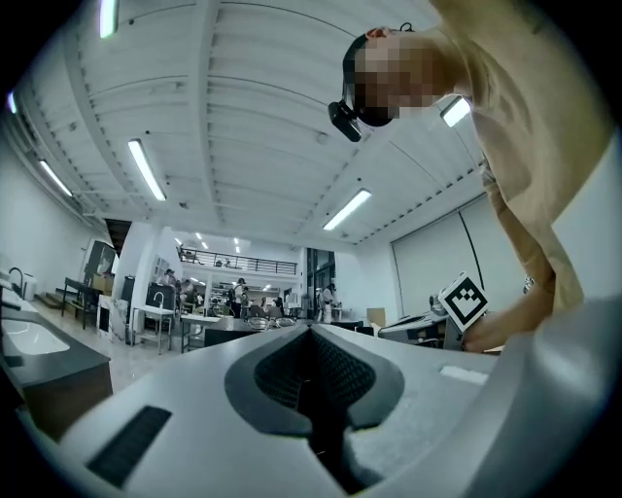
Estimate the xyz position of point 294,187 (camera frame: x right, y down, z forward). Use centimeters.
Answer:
(-25.4, -105.9, 234.8)

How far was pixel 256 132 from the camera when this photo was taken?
4.699 feet

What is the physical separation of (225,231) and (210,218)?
1.613 feet

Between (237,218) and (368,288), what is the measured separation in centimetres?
388.3

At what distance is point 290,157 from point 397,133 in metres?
1.43

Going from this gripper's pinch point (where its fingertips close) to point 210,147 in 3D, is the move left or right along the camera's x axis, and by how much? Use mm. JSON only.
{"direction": "left", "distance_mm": 1341}

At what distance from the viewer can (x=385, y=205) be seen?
278.8 cm

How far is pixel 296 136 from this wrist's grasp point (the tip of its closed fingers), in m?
2.02

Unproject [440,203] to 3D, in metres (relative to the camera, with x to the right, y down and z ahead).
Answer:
(2.609, -0.929, 2.292)

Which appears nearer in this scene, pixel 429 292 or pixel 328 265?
pixel 429 292

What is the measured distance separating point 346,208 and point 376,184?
703 mm

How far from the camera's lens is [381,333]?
23.7 cm

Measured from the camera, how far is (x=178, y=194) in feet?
7.16

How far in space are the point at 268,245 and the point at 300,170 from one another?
3247 mm

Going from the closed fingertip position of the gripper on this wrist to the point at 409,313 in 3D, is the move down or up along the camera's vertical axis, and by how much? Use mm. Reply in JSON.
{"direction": "down", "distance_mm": 1419}

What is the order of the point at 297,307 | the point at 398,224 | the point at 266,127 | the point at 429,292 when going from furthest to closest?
the point at 297,307 > the point at 398,224 > the point at 429,292 > the point at 266,127

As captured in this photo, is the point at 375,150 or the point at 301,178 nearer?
the point at 375,150

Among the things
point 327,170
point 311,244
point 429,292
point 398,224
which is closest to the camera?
point 327,170

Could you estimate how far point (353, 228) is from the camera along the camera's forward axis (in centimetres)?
365.7

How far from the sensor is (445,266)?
2325mm

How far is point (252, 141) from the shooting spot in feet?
5.04

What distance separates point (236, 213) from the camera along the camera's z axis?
296.4 centimetres

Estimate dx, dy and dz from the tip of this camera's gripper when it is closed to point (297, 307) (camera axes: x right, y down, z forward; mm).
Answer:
(-447, 2031, 4976)

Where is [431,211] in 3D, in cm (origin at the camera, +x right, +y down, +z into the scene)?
(252.6, -80.2, 248.2)

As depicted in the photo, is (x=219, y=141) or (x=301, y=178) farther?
(x=301, y=178)

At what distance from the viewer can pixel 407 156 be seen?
167.3cm

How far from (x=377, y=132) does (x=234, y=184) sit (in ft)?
7.37
